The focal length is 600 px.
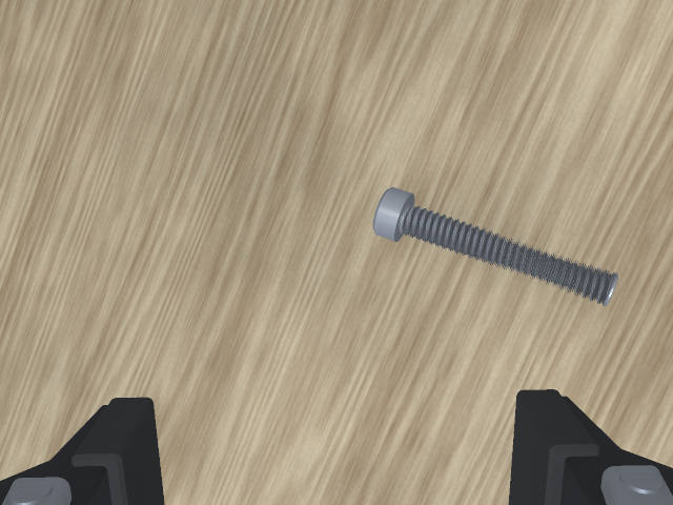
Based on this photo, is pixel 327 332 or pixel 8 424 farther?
pixel 8 424

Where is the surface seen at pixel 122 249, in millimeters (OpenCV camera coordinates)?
(-64, -1, 180)

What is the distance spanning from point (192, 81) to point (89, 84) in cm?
3.6

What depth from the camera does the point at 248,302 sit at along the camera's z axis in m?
0.166

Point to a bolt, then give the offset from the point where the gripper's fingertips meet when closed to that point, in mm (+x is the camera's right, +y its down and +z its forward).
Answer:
[474,242], offset (32, -35, 40)

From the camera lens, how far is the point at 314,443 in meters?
0.160

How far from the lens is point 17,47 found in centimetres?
19.5

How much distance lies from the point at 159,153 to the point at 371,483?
0.359ft

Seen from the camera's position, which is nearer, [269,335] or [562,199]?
[562,199]

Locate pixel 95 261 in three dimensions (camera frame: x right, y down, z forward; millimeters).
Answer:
(-73, 3, 183)

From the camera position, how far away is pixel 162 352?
17.5cm

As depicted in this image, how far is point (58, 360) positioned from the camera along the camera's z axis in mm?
187

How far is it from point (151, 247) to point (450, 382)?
9.3 cm

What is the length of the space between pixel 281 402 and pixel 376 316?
0.036 m

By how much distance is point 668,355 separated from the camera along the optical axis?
133 mm

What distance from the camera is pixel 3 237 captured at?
195mm

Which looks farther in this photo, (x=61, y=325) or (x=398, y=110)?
(x=61, y=325)

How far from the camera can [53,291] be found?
188 millimetres
